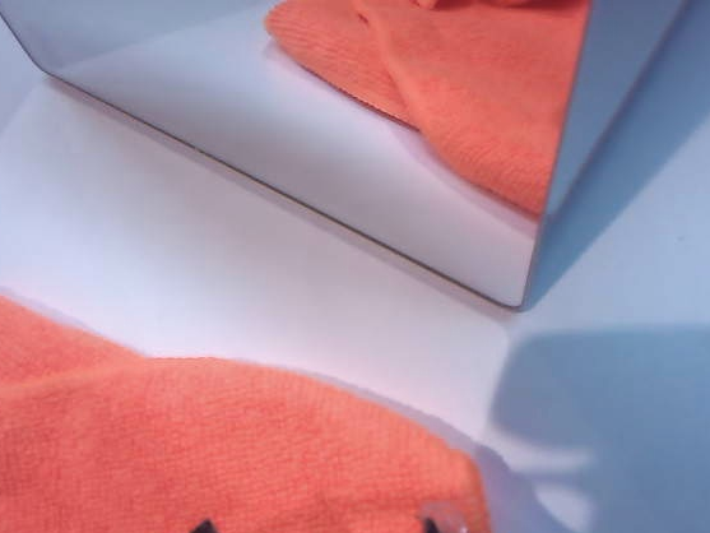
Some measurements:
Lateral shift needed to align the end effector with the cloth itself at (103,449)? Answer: Left: 6.3 centimetres.
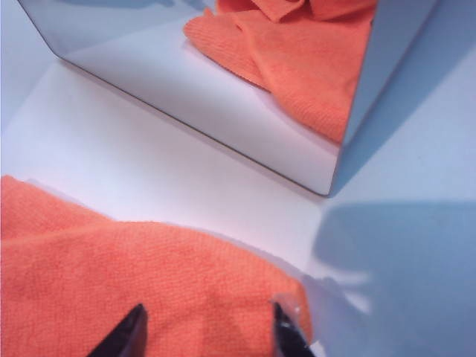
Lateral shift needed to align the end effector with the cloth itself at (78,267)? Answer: Left: 6.7 centimetres.
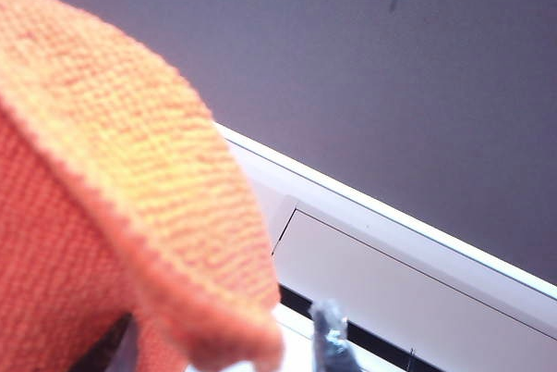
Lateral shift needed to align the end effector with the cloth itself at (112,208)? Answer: Left: 1.8 centimetres.
